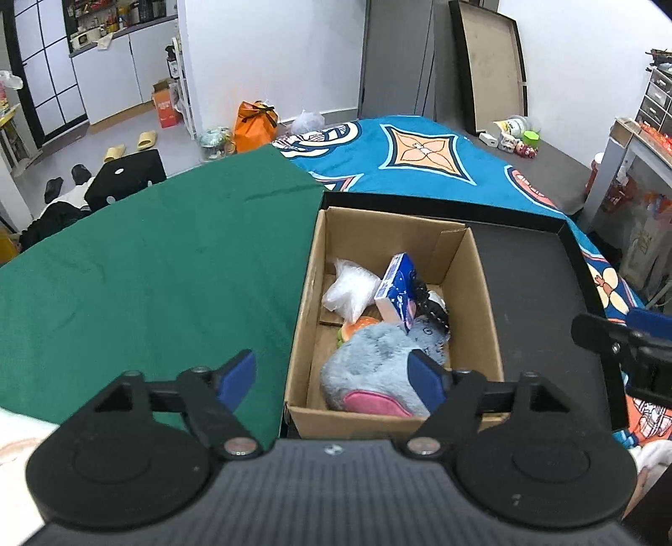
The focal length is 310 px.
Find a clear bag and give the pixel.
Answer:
[350,290]

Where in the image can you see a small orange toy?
(357,325)

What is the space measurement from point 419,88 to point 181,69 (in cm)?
117.4

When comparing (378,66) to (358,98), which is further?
(358,98)

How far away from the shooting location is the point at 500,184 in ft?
1.704

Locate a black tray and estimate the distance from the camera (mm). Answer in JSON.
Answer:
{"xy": [542, 302], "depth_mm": 352}

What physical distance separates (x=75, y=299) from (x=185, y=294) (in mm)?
199

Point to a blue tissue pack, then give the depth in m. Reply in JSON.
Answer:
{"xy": [397, 290], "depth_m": 0.288}

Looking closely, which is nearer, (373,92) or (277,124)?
(277,124)

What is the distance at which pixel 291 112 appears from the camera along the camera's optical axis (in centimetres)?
147.0

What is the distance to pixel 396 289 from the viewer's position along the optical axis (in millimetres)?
288

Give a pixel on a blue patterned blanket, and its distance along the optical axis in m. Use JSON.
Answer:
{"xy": [420, 164], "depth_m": 0.551}

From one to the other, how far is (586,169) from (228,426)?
1.106 metres

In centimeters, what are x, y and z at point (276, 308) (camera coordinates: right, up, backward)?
(-6.3, -3.3, -35.3)

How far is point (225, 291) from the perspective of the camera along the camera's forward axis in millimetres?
367

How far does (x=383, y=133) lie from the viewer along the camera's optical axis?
61.8cm

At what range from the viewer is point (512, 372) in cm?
29.6

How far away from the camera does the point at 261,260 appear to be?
0.399 m

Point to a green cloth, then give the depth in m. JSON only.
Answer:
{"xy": [147, 272], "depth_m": 0.383}

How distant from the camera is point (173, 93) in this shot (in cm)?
150.5

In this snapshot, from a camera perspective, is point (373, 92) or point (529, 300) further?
point (373, 92)

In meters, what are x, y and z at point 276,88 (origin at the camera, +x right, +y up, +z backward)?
(-0.273, 0.945, -1.331)

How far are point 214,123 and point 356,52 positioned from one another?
85.3cm
